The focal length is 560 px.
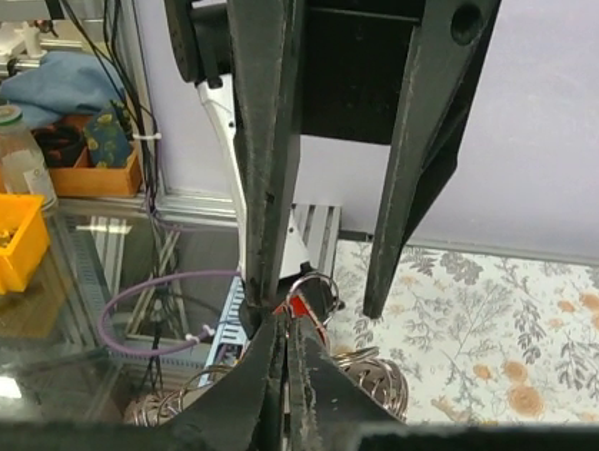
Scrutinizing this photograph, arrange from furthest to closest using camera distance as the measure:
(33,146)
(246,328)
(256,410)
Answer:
1. (33,146)
2. (246,328)
3. (256,410)

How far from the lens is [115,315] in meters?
0.708

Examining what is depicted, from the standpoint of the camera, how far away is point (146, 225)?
85.1cm

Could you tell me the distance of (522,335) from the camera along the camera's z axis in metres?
0.692

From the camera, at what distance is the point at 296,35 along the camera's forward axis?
15.3 centimetres

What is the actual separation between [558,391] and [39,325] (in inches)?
24.74

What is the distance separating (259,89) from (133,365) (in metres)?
0.565

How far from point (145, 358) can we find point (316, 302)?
0.784 feet

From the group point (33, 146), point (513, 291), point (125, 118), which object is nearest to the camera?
point (513, 291)

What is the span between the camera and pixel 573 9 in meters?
0.663

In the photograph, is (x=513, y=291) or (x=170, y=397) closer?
(x=170, y=397)

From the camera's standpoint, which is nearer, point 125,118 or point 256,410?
point 256,410

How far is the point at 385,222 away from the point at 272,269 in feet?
0.110

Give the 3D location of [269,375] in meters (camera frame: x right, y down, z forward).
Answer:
(-0.005, 0.027, 0.098)

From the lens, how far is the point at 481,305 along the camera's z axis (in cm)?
73.2

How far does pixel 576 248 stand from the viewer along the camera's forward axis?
86.5 cm

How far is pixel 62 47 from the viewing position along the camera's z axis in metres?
1.287

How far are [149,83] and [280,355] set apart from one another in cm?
74.7

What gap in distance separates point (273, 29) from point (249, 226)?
53 mm

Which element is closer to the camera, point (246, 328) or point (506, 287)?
point (246, 328)

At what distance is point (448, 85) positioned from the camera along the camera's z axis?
0.149 m

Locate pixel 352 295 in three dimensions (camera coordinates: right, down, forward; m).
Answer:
(0.070, 0.094, 0.743)

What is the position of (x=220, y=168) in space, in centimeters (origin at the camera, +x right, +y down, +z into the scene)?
(-12.3, -8.8, 87.7)
